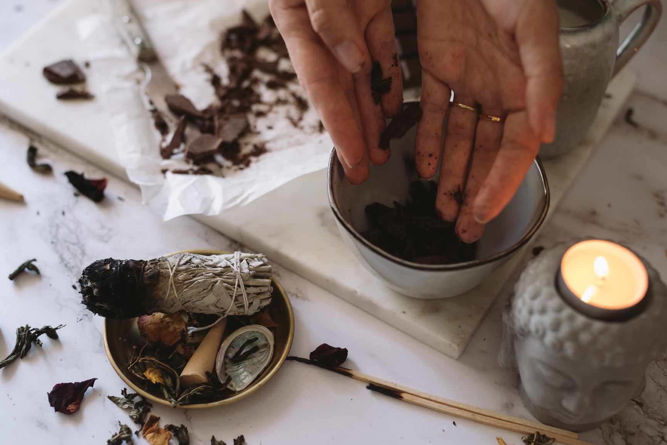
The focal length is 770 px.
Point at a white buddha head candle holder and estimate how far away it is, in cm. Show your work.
Location: (583, 332)
Opposite edges: (549, 424), (616, 244)
Span in pixels = √((616 - 549)² + (424 - 244)²) = 192 px
True span ≈ 9.1 cm
Depth = focal length × true span / span in pixels = 770 × 9.1 / 192 = 36.5 cm
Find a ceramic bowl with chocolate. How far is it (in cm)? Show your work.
Location: (418, 231)
Opposite edges: (333, 212), (527, 241)
Span in pixels = √((527 - 333)² + (241 - 212)²) = 196 px
True span ≈ 11.4 cm
Depth = focal length × true span / span in pixels = 770 × 11.4 / 196 = 44.8 cm
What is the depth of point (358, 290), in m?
0.456
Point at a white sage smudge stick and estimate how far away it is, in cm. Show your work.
Location: (177, 285)
Opposite edges: (80, 288), (269, 282)
Span in pixels = √((269 - 80)² + (288 - 282)²) = 189 px
True span ≈ 10.5 cm
Depth = focal length × true span / span in pixels = 770 × 10.5 / 189 = 42.8 cm
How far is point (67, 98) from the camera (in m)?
0.551
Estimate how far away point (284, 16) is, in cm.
44.3
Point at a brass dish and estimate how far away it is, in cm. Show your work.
Location: (129, 332)
Opposite edges: (109, 358), (291, 334)
Span in pixels = √((291 - 109)² + (358 - 334)²) = 184 px
True span ≈ 10.4 cm
Depth = focal length × true span / span in pixels = 770 × 10.4 / 184 = 43.5 cm
